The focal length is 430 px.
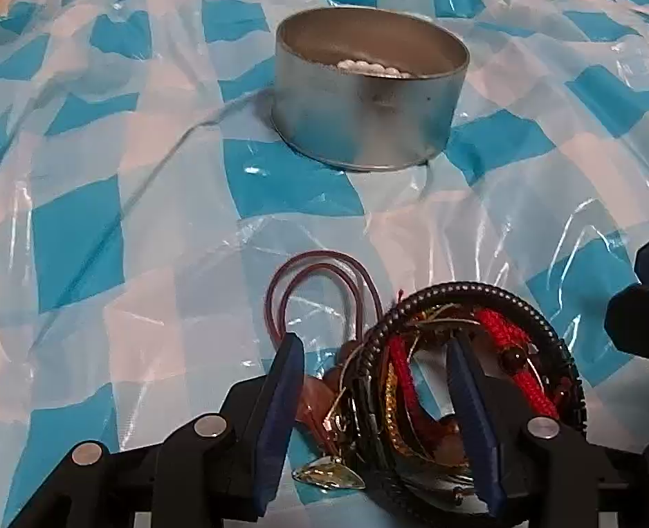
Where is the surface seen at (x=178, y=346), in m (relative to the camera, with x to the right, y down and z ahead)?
(-0.054, 0.030, 0.147)

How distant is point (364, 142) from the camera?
0.609ft

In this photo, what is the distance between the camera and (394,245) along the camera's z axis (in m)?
0.175

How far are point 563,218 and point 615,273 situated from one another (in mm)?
35

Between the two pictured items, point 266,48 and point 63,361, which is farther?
point 266,48

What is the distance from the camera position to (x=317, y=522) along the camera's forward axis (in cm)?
10.7

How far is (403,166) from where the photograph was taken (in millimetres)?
197

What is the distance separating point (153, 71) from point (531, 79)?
0.258 m

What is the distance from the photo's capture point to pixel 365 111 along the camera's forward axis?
173mm

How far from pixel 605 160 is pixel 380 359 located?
0.161 metres

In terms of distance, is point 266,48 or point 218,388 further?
point 266,48

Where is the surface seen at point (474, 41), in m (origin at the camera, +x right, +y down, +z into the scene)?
(0.114, -0.173, 0.285)

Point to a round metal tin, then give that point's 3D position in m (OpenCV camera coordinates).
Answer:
(371, 93), at (0.019, -0.070, 0.165)

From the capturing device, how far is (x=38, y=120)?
0.673 feet

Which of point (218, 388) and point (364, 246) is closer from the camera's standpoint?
point (218, 388)

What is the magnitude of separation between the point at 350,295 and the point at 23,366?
15.1cm

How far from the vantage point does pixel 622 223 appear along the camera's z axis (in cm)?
16.3

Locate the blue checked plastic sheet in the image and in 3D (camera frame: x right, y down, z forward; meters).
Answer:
(63, 203), at (-0.127, -0.027, 0.177)

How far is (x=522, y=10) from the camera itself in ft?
0.960
